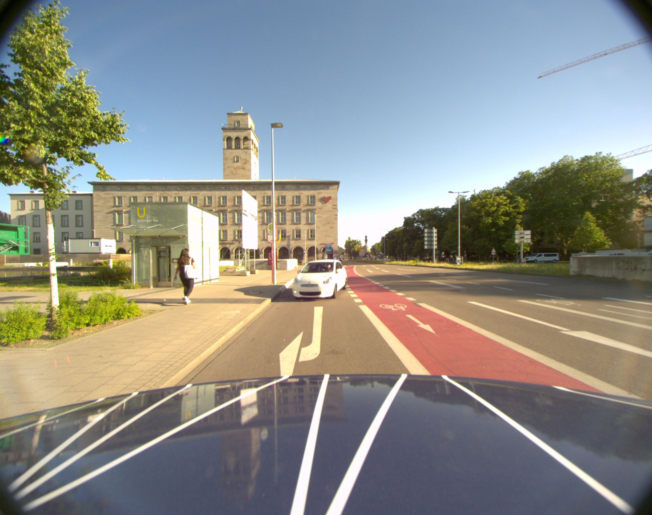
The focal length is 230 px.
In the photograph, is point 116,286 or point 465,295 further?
point 116,286

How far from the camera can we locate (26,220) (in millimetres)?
58199

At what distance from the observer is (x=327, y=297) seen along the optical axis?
815cm

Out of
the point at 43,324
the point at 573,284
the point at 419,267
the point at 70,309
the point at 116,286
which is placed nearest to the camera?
the point at 43,324

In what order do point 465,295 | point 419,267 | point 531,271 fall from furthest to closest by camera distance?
point 419,267 > point 531,271 > point 465,295

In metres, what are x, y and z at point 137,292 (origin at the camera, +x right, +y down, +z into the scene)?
(-9.01, 1.53, 10.87)

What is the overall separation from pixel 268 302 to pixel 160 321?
3.22m

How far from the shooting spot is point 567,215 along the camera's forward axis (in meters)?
51.1

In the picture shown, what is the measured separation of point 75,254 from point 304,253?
145ft

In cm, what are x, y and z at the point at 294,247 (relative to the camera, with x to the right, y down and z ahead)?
(-791, -299, 5610)

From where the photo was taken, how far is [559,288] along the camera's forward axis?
994 centimetres

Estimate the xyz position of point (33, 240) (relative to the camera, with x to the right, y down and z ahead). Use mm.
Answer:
(-74539, -5093, 58140)

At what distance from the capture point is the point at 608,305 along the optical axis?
681 cm

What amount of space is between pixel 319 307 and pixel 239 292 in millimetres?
4660

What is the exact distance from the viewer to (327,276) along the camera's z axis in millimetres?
8684

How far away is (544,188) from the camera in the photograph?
192 ft

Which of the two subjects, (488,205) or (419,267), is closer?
(419,267)

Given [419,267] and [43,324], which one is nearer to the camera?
[43,324]

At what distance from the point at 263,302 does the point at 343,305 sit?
114 inches

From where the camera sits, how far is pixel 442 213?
72105mm

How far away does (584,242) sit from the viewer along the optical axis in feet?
88.1

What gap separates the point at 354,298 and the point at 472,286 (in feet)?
21.5

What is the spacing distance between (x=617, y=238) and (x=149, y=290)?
258 ft
